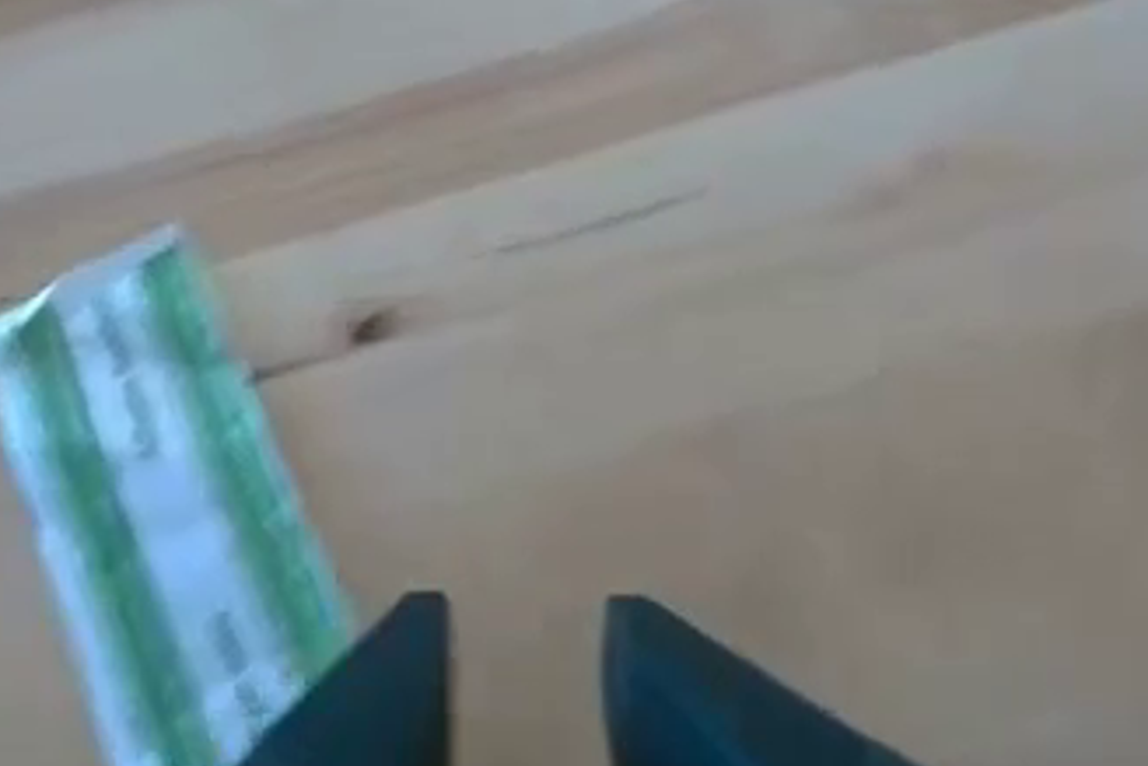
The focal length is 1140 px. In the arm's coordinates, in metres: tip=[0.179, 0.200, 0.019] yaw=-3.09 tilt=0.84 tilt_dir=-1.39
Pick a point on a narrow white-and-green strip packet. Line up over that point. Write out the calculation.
Narrow white-and-green strip packet: at (201, 603)
Where the gripper would land: (555, 712)
Error right in the image ≈ -0.043 m
Error up in the image ≈ 0.016 m
Image right, in the arm's axes = (cos(yaw), sin(yaw)) = (cos(-3.09), sin(-3.09)) = (-0.999, -0.052)
Image up, in the arm's axes = (-sin(yaw), cos(yaw)) = (0.052, -0.999)
Move = error right × image right + error up × image up = -0.043 × (-0.999, -0.052) + 0.016 × (0.052, -0.999) = (0.044, -0.014) m
Goal = tip + move = (0.179, 0.200) + (0.044, -0.014) = (0.223, 0.186) m
Length of the move = √(0.044² + (-0.014)²) = 0.046 m
Lined up before the move (within 0.02 m)? 0.046 ≥ 0.02, so no
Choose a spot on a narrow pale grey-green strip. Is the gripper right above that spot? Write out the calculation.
Narrow pale grey-green strip: at (155, 676)
Where the gripper would land: (555, 712)
Error right in the image ≈ -0.049 m
Error up in the image ≈ 0.008 m
Image right, in the arm's axes = (cos(yaw), sin(yaw)) = (cos(-3.09), sin(-3.09)) = (-0.999, -0.052)
Image up, in the arm's axes = (-sin(yaw), cos(yaw)) = (0.052, -0.999)
Move = error right × image right + error up × image up = -0.049 × (-0.999, -0.052) + 0.008 × (0.052, -0.999) = (0.049, -0.005) m
Goal = tip + move = (0.179, 0.200) + (0.049, -0.005) = (0.228, 0.195) m
Length of the move = √(0.049² + (-0.005)²) = 0.049 m
Lined up (within 0.02 m)? 0.049 ≥ 0.02, so no
